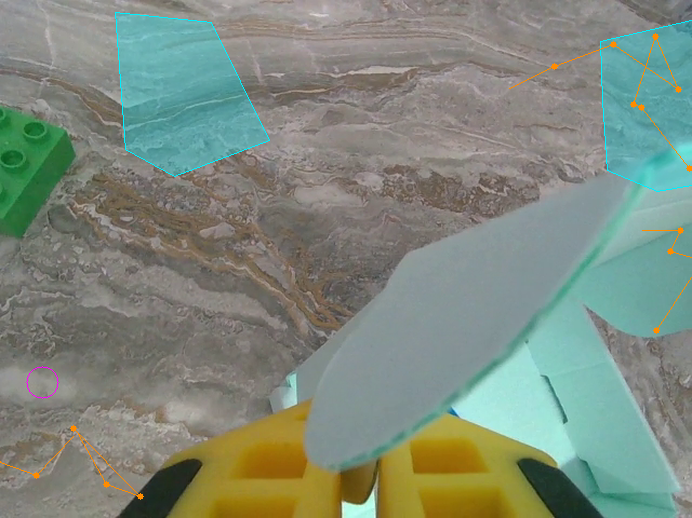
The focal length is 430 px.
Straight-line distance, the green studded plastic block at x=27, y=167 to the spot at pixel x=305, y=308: 0.13 m.
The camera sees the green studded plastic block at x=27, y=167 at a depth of 0.17 m.
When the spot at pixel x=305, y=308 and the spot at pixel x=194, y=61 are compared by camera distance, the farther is the spot at pixel x=194, y=61.
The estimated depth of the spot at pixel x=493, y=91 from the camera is 0.33 m.
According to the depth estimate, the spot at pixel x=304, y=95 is 0.26 m from the camera.
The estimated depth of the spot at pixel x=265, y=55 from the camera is 0.26 m.
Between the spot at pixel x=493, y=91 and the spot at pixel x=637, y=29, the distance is 0.26 m.
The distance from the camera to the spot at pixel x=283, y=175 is 0.23 m.
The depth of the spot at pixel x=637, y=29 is 0.45 m.
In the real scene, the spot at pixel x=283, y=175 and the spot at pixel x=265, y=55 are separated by 0.09 m, point to point.
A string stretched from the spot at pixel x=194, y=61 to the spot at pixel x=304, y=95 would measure 0.07 m.
